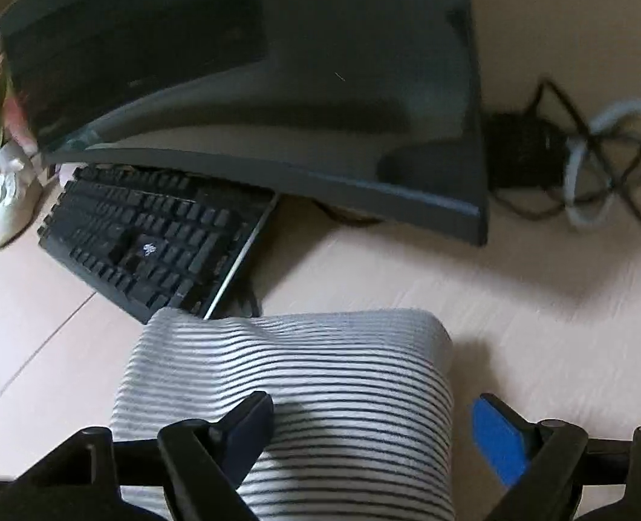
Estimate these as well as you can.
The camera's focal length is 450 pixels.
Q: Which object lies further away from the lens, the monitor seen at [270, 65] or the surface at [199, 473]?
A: The monitor seen at [270, 65] lies farther out.
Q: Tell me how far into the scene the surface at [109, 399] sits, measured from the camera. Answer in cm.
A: About 30.1 centimetres from the camera.
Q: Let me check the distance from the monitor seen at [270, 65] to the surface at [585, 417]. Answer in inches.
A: Best guess: 9.0 inches.
